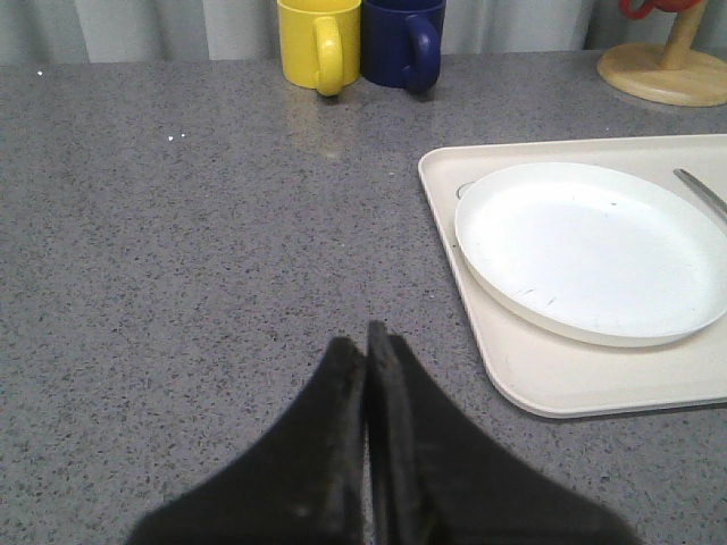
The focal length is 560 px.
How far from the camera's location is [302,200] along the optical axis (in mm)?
445

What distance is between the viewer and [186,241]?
1.324ft

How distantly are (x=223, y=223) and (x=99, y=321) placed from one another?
11.4 cm

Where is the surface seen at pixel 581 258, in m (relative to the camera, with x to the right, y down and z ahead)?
(0.151, 0.008, 0.391)

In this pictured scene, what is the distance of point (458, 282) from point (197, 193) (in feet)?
0.738

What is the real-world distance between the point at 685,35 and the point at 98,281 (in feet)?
2.030

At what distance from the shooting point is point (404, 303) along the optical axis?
0.360 meters

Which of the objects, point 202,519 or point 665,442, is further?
point 665,442

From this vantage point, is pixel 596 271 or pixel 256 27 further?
pixel 256 27

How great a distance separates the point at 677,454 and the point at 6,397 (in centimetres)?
35.2

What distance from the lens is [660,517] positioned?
259 millimetres

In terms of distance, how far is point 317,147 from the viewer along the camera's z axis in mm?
508

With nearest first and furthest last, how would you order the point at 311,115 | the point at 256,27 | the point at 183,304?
the point at 183,304, the point at 311,115, the point at 256,27

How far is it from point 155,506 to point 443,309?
194mm

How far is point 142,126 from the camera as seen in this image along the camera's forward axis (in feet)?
1.746

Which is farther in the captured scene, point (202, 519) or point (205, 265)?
point (205, 265)

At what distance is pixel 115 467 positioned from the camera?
273 millimetres

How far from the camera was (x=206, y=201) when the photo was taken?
0.441 meters

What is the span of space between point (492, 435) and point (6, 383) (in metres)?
0.265

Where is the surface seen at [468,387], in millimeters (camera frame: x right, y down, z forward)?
(58, 78, 311)

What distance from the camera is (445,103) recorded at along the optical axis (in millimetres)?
580

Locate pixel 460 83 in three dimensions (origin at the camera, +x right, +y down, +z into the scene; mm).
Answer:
(106, -181, 617)

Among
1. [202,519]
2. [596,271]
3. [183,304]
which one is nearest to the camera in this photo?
[202,519]
